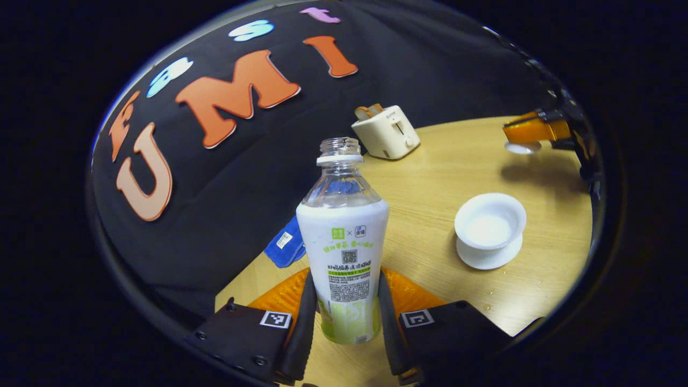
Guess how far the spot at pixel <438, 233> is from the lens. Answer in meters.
0.235 meters.
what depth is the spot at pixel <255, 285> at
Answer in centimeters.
37.8 centimeters.
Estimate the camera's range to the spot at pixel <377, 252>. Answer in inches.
3.9 inches.
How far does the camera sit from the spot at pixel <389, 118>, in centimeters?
42.1 centimeters.
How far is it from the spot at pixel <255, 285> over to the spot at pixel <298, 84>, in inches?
29.0 inches.
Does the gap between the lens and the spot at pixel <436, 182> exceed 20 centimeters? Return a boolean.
True
